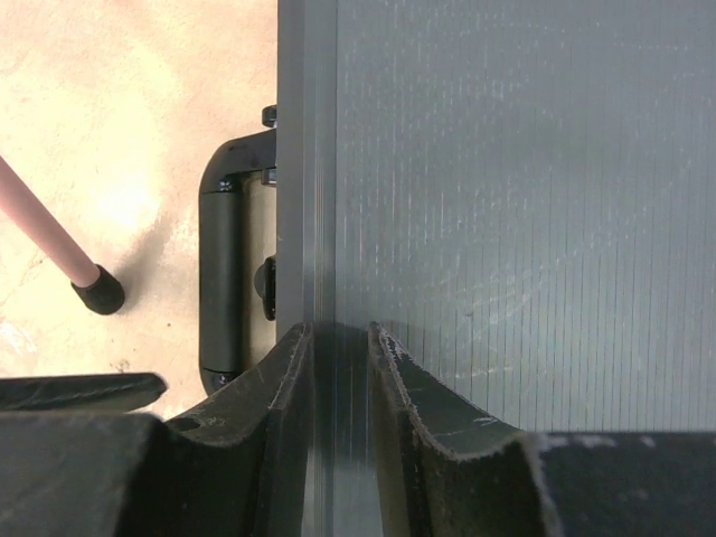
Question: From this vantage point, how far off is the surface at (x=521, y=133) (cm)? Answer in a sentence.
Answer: The distance from the camera to the surface at (x=521, y=133) is 14.4 centimetres.

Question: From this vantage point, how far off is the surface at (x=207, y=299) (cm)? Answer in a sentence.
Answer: The distance from the camera to the surface at (x=207, y=299) is 23.6 centimetres.

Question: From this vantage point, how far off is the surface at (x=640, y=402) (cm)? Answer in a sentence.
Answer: The distance from the camera to the surface at (x=640, y=402) is 14.7 centimetres.

